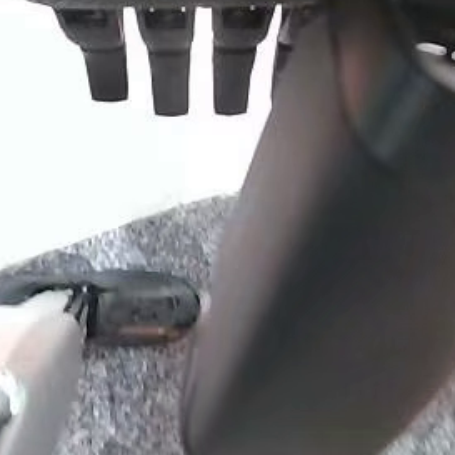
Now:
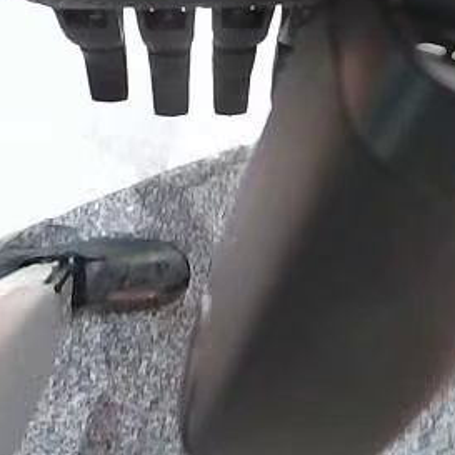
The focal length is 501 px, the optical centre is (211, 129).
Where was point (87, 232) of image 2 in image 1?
[100, 262]
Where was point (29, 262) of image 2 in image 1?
[41, 289]
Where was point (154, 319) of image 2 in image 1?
[160, 356]
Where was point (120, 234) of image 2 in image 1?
[133, 266]
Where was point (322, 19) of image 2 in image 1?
on the gripper
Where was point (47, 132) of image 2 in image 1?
[67, 160]
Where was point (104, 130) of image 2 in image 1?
[122, 161]
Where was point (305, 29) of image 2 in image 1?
on the gripper
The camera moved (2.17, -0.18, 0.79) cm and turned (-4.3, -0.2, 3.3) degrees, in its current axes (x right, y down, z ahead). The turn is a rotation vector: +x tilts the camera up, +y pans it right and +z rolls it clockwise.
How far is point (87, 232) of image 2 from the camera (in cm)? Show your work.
Same point in image 1: (100, 262)
Lens distortion: small
With the camera's turn undone = (100, 262) rotated by (4.3, 0.2, -3.3) degrees = (110, 228)
Disparity in x = 110 - 87 = 23 px
Pixels from centre = 110 - 211 = -101 px
Depth = (focal length × move right - pixels from centre × move ahead) / disparity = (501 × 2.17 - (-101) × 0.79) / 23 = (1087.17 - (-79.79)) / 23 = 1166.96 / 23 = 50.7 cm
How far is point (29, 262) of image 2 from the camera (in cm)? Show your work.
Same point in image 1: (41, 289)
Lens distortion: small
With the camera's turn undone = (41, 289) rotated by (4.3, 0.2, -3.3) degrees = (55, 257)
Disparity in x = 55 - 29 = 26 px
Pixels from centre = 55 - 211 = -156 px
Depth = (focal length × move right - pixels from centre × move ahead) / disparity = (501 × 2.17 - (-156) × 0.79) / 26 = (1087.17 - (-123.24)) / 26 = 1210.41 / 26 = 46.6 cm
